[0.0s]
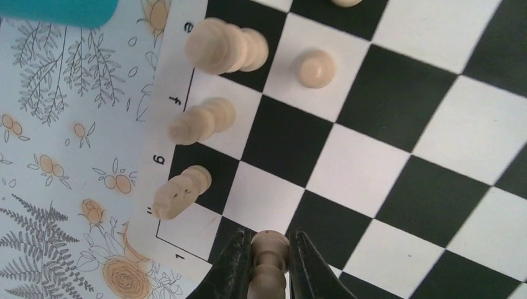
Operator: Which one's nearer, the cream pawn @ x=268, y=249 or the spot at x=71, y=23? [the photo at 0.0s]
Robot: the cream pawn @ x=268, y=249
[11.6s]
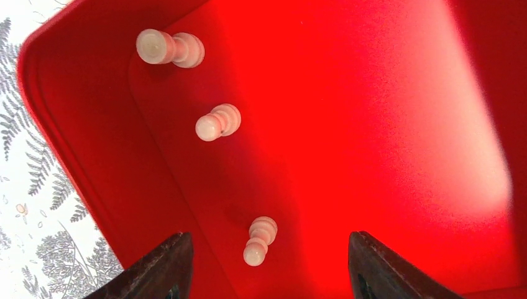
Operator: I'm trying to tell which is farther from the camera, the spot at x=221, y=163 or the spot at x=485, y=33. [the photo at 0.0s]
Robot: the spot at x=221, y=163
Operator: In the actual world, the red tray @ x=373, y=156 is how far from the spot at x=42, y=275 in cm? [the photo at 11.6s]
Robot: about 27.4 centimetres
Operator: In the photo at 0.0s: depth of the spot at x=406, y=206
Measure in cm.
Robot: about 13.0 centimetres
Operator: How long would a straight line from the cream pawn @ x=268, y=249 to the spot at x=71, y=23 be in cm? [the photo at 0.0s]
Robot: about 13.8 centimetres
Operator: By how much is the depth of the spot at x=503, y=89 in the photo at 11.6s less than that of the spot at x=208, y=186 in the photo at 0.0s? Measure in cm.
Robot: 4.1 centimetres
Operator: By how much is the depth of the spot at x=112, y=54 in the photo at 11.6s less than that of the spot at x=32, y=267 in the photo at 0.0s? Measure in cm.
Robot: 9.1 centimetres
